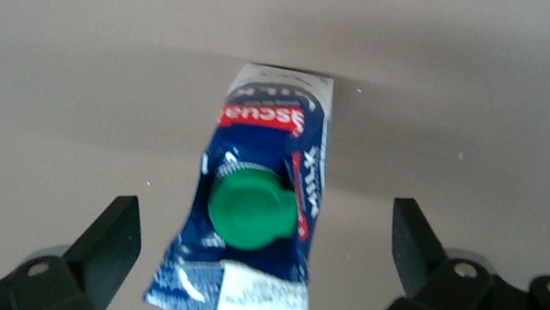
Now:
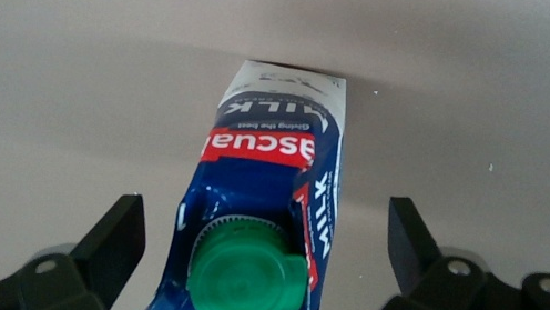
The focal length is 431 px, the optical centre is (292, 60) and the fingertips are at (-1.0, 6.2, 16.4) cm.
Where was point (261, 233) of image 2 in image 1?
[263, 174]
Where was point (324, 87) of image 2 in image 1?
[313, 82]
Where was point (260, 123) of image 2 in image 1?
[261, 101]
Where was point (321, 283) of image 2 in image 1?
[310, 238]
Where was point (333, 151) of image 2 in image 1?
[319, 130]
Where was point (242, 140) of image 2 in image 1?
[248, 112]
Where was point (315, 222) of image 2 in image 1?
[305, 186]
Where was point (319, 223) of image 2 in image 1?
[309, 188]
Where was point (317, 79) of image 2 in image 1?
[308, 77]
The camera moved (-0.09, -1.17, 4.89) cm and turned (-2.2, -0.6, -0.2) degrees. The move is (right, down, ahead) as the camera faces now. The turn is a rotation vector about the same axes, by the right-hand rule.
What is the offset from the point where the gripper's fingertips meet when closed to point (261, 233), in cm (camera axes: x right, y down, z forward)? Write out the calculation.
In image 1: (263, 174)
Lens distortion: small
Without the rotation = (263, 174) rotated by (2.2, 0.6, 0.2) degrees = (267, 156)
Disparity in y = 156 - 233 = -77 px
Pixels from centre = 156 - 60 = 96 px
Depth = (focal length * move down - pixels from centre * move ahead) / disparity = (431 * (-1.17) - 96 * 4.89) / (-77) = (-504.27 - 469.44) / (-77) = -973.71 / (-77) = 12.6 cm
Right of the camera = (x - centre x) * depth / focal length = (261 - 292) * 12.6 / 431 = -0.9 cm
Down from the camera = (y - centre y) * depth / focal length = (233 - 60) * 12.6 / 431 = 5.1 cm
Offset = (right, down, depth) - fingertips = (-0.9, 5.1, 12.6) - (-1.0, 6.2, 16.4) = (0.1, -1.1, -3.8) cm
Is that point where the fingertips would close? maybe
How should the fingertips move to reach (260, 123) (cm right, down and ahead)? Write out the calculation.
In image 1: (261, 101)
Lens distortion: small
Without the rotation = (261, 101) rotated by (2.2, 0.6, 0.2) degrees = (266, 84)
Disparity in y = 84 - 123 = -39 px
Pixels from centre = 84 - 60 = 24 px
Depth = (focal length * move down - pixels from centre * move ahead) / disparity = (431 * (-1.17) - 24 * 4.89) / (-39) = (-504.27 - 117.36) / (-39) = -621.63 / (-39) = 15.9 cm
Right of the camera = (x - centre x) * depth / focal length = (260 - 292) * 15.9 / 431 = -1.2 cm
Down from the camera = (y - centre y) * depth / focal length = (123 - 60) * 15.9 / 431 = 2.3 cm
Offset = (right, down, depth) - fingertips = (-1.2, 2.3, 15.9) - (-1.0, 6.2, 16.4) = (-0.2, -3.9, -0.5) cm
Is that point where the fingertips would close? no
